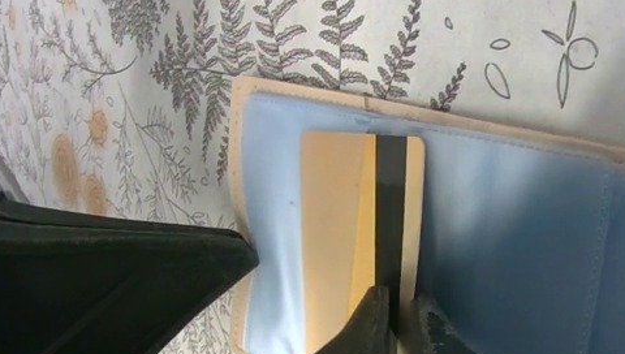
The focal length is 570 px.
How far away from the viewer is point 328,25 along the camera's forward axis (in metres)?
0.17

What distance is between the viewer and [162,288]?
18.9cm

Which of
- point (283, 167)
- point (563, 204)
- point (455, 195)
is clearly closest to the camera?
point (563, 204)

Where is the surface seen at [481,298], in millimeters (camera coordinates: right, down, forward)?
(40, 29, 129)

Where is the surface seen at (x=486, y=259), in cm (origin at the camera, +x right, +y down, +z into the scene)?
(4.1, 1.9, 12.7)

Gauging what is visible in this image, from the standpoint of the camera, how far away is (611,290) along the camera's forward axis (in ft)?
0.34

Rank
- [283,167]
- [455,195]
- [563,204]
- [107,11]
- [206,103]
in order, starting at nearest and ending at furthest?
[563,204], [455,195], [283,167], [206,103], [107,11]

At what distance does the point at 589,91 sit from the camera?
0.11 m

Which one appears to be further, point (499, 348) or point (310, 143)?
point (310, 143)

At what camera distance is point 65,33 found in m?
0.32

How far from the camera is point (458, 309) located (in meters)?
0.14

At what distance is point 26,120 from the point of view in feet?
1.26

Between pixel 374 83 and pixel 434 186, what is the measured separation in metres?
0.04

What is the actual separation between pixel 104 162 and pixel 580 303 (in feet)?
0.82

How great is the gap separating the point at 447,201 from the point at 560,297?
3.6 centimetres

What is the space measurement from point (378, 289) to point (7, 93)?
0.35m

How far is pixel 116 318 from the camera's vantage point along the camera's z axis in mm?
184

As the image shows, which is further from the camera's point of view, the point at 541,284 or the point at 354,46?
the point at 354,46

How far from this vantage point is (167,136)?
25.0cm

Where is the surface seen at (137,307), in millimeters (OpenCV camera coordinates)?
(-55, 42, 187)

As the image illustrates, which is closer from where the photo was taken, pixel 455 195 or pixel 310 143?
pixel 455 195

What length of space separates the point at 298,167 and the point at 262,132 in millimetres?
22

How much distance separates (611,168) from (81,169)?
0.937 ft
